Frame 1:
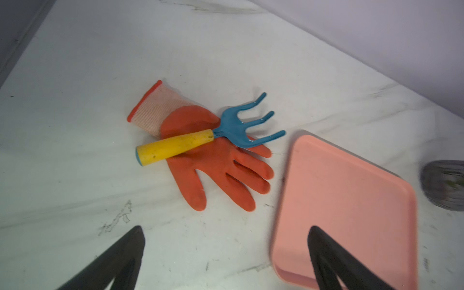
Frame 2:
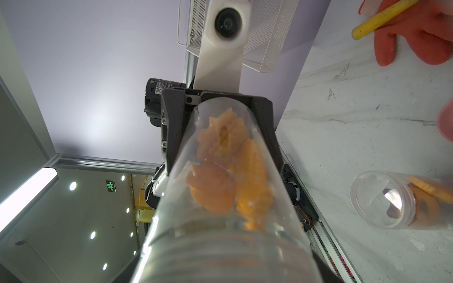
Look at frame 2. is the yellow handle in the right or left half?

right

